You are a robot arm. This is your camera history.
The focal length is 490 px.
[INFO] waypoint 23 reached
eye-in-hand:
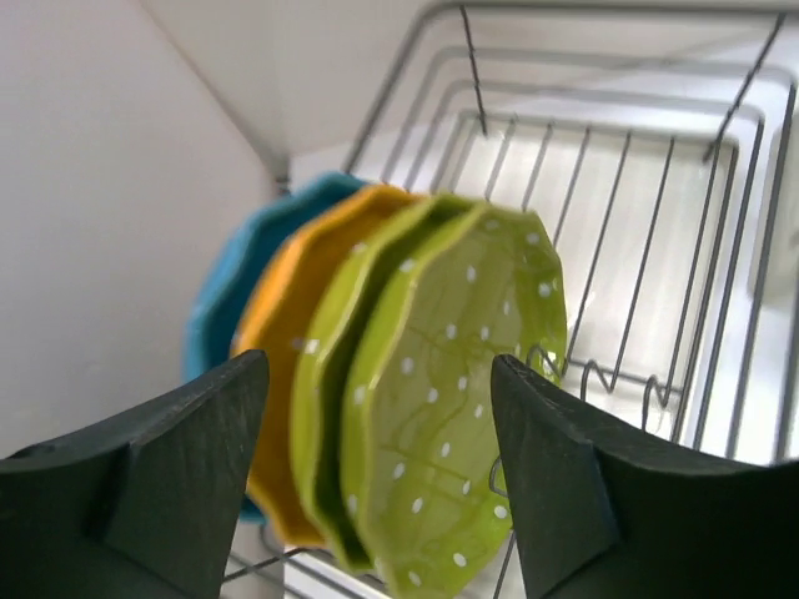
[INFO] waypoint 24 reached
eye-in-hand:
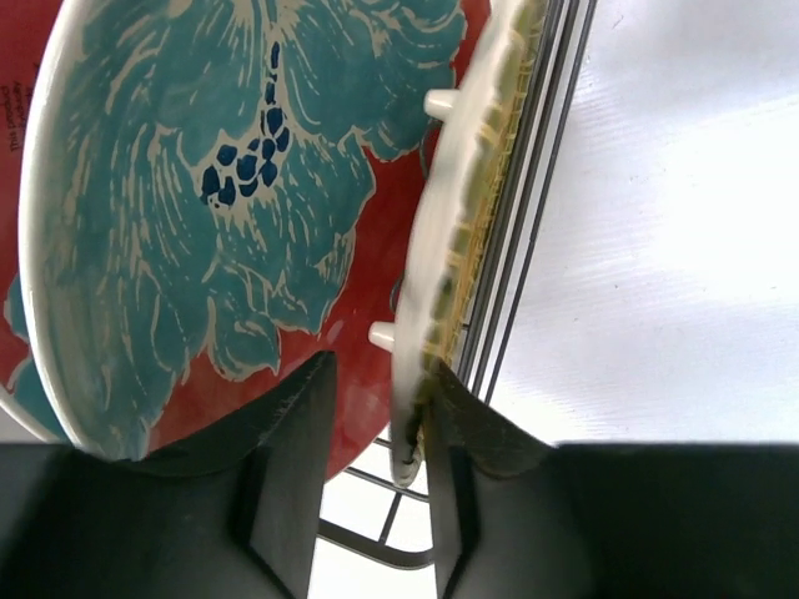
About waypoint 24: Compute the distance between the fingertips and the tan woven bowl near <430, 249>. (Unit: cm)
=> About 4.8 centimetres.
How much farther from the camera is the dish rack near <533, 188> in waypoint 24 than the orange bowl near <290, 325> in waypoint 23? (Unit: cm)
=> 9.1 centimetres.
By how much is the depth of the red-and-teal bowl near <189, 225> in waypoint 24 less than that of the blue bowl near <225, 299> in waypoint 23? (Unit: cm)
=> 7.9 centimetres.
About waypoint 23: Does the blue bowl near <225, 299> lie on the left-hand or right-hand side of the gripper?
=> Left.
